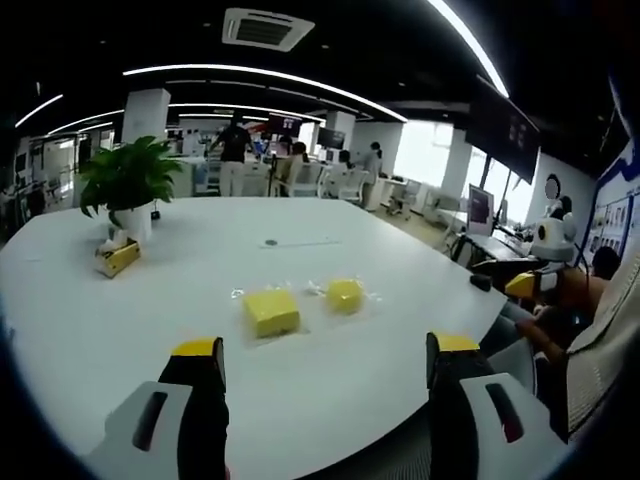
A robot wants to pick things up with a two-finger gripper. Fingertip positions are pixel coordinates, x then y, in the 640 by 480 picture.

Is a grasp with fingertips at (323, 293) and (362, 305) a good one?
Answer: Yes

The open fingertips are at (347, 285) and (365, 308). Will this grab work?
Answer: Yes

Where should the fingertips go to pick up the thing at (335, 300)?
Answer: [[325, 291], [362, 305]]

